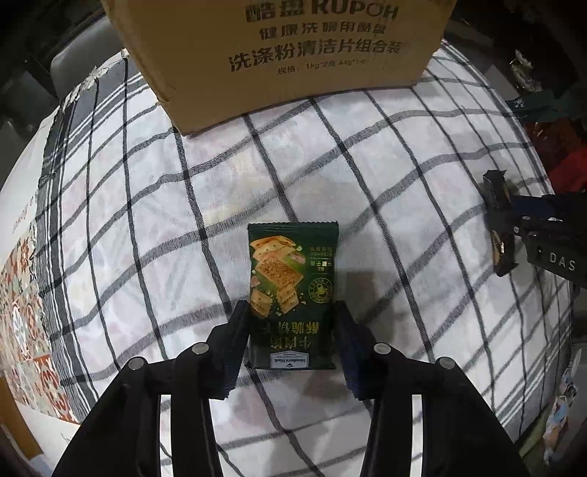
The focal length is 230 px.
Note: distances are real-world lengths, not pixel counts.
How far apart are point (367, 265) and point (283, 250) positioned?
2.30 inches

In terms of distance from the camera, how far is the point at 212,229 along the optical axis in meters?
0.14

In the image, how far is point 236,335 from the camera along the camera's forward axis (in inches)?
3.51

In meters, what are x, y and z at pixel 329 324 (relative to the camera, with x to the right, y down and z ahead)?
(0.020, 0.040, 0.113)

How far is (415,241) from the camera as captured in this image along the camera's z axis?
5.62 inches

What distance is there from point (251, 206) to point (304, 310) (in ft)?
0.25

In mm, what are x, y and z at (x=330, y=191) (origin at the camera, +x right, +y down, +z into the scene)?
(27, -39, 148)

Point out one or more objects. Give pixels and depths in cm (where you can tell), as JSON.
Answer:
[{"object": "brown cardboard box", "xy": [286, 51]}, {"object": "patterned mat", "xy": [26, 294]}, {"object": "black packet", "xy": [504, 246]}, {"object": "green cracker packet", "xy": [292, 290], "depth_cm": 11.6}]

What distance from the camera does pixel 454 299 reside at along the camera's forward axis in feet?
0.45

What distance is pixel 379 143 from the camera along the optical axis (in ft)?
0.51

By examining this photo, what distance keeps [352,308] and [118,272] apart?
0.585 feet

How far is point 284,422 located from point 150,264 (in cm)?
14.8

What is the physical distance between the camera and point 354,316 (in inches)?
5.35

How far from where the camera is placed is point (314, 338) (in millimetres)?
111

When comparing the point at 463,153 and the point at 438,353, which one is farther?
the point at 463,153

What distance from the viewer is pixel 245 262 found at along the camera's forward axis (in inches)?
5.57
